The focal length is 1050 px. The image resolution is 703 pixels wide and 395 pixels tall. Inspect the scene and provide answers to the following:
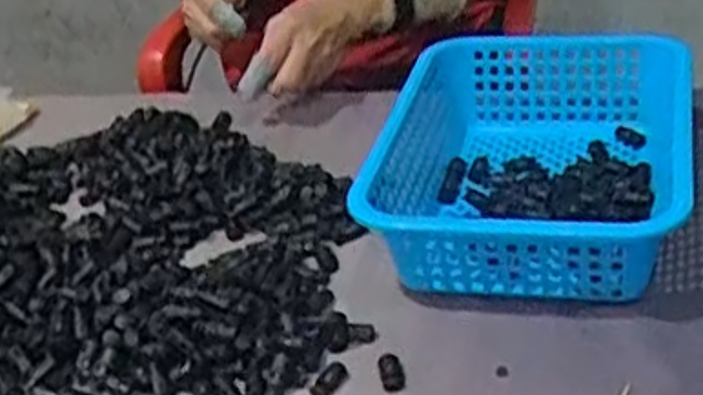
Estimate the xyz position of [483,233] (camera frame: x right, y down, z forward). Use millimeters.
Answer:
(84, 23, 661)

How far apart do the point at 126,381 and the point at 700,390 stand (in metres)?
0.358

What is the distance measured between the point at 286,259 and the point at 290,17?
0.830 feet

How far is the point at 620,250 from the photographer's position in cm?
64.7

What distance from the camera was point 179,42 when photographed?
1.188 m

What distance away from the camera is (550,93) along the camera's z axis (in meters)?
0.892

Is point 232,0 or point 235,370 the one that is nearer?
point 235,370

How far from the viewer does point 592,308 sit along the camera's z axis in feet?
2.250

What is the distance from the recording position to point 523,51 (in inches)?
34.57

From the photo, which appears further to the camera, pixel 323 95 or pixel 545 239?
pixel 323 95

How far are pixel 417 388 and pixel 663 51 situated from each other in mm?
361

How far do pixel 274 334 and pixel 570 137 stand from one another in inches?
13.20

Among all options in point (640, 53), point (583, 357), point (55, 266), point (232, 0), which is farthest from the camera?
point (232, 0)

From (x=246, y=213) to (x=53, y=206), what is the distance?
0.187 meters

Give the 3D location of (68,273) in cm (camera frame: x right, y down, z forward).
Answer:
(-19.8, 5.4, 75.0)

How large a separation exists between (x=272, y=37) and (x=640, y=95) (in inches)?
12.65

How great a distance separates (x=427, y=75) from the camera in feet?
2.844

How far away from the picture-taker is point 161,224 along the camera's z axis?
82.2cm

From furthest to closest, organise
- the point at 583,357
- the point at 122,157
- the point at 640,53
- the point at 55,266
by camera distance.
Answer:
1. the point at 122,157
2. the point at 640,53
3. the point at 55,266
4. the point at 583,357

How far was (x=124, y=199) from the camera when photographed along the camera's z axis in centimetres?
87.5

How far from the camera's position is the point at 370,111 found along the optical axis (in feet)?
3.257

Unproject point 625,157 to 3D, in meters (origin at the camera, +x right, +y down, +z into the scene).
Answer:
(0.225, -0.033, 0.850)

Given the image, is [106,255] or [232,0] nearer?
[106,255]
